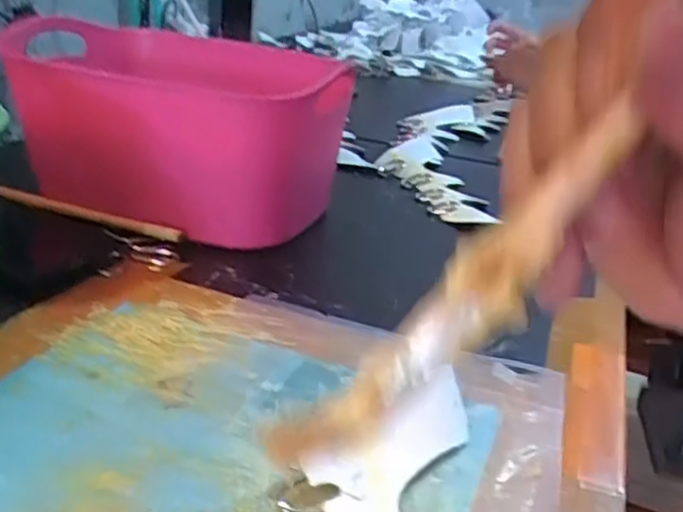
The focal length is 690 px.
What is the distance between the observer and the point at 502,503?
1.014 feet

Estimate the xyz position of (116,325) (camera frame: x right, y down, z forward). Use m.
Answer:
(-0.135, 0.042, 0.413)

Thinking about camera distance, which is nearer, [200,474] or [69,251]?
[200,474]

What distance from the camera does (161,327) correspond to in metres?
0.417

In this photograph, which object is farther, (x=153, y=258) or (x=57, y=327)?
(x=153, y=258)

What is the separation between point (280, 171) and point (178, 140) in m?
0.075

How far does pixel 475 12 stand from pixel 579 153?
77.60 inches

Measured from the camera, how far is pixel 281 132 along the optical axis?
1.563 feet

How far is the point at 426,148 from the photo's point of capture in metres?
0.856

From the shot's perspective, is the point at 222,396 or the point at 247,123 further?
the point at 247,123

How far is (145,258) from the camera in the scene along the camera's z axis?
505mm

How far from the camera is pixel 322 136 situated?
22.16 inches

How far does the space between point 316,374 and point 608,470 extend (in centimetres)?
18.3

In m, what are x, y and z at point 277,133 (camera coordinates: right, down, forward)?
(-0.044, -0.084, 0.476)

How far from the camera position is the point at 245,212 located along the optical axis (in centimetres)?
52.2

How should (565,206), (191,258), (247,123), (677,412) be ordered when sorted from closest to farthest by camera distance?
(565,206) < (677,412) < (247,123) < (191,258)

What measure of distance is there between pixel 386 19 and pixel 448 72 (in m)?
0.494

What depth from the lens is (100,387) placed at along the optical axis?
1.174 ft

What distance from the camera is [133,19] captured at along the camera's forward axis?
1.115 m

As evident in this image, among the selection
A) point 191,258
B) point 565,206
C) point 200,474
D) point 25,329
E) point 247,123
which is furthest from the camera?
point 191,258

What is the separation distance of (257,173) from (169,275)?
96mm

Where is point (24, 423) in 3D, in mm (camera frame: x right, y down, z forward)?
(-150, 79, 326)

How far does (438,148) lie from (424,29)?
1080 mm
